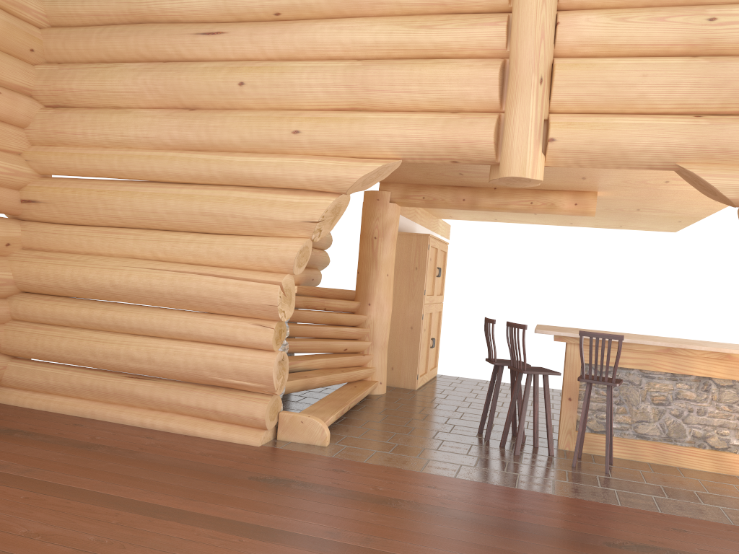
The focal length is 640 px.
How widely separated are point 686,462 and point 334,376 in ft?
13.0

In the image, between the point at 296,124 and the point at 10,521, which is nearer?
the point at 10,521

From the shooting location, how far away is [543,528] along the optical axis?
4.51 metres

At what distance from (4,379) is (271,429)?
3037 mm

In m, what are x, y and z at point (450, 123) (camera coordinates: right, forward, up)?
(0.71, 5.58, 1.34)

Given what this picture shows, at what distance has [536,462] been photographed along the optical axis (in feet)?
20.5

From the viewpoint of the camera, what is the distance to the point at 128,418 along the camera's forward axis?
6327mm

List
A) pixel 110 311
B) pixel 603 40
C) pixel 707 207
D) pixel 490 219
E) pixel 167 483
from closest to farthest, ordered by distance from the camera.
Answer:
pixel 167 483 → pixel 603 40 → pixel 110 311 → pixel 707 207 → pixel 490 219

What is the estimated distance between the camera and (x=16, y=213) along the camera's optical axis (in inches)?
273

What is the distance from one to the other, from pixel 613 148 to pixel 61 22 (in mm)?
5833

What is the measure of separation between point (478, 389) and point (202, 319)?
219 inches

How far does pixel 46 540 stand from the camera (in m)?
3.66

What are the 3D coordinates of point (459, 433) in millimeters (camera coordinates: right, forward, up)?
(1010, 7193, -1756)

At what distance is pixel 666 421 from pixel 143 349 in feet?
17.6

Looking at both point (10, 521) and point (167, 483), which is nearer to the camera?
point (10, 521)

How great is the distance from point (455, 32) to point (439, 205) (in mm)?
3593

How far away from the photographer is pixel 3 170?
6543mm

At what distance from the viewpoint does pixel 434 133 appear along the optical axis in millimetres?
5602

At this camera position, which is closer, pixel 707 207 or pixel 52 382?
pixel 52 382

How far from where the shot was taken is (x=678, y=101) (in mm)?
5130

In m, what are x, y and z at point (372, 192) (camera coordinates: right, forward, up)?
(0.05, 9.15, 1.21)

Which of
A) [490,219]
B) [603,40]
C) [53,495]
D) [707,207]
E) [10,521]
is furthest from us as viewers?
[490,219]

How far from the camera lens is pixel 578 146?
5.29m
